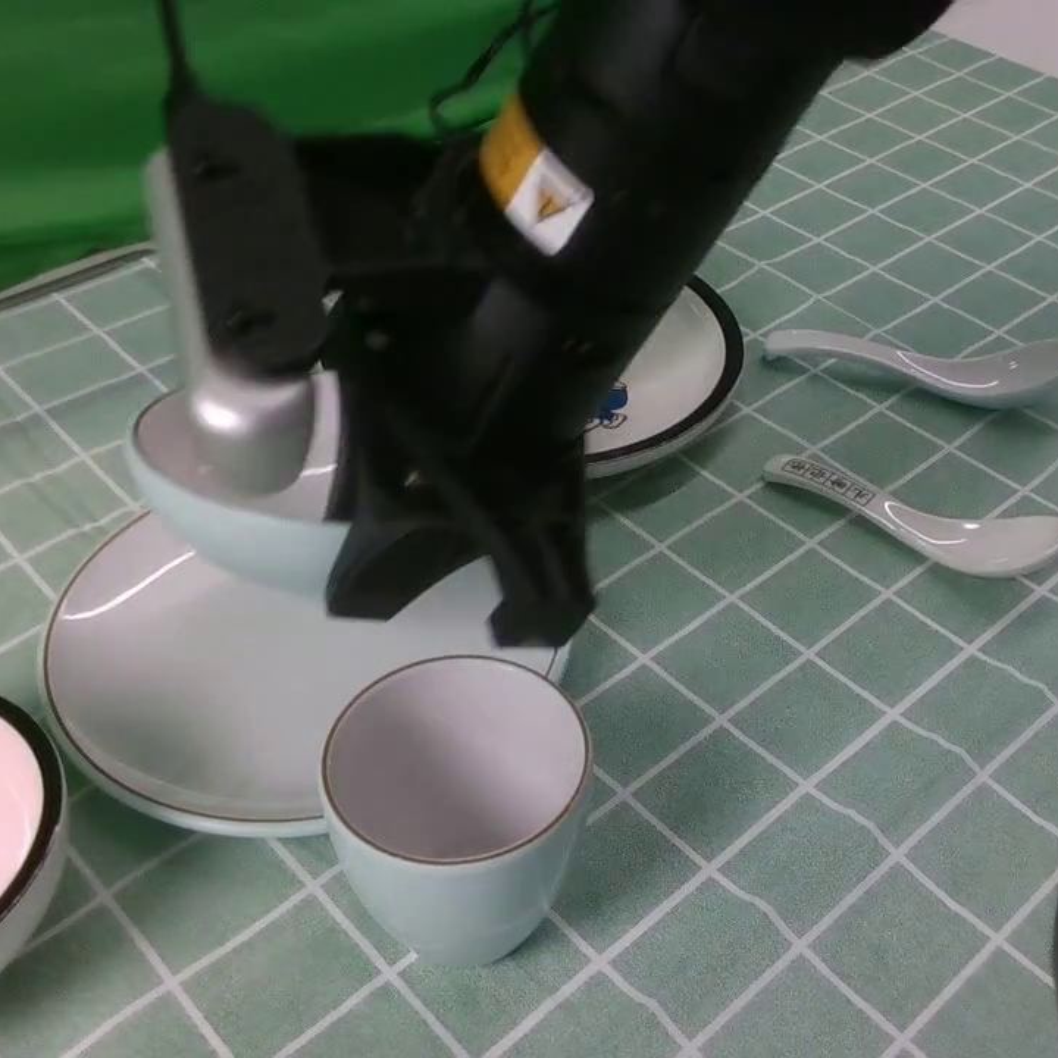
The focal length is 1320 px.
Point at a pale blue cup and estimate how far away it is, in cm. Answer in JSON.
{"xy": [450, 764], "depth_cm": 40.2}
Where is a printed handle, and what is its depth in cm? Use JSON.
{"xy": [922, 523], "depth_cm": 54.2}
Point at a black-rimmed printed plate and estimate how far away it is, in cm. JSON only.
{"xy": [669, 382], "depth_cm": 60.2}
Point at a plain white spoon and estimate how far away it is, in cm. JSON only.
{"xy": [935, 369], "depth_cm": 62.0}
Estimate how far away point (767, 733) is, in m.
0.465
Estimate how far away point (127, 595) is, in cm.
47.8
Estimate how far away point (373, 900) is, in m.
0.356
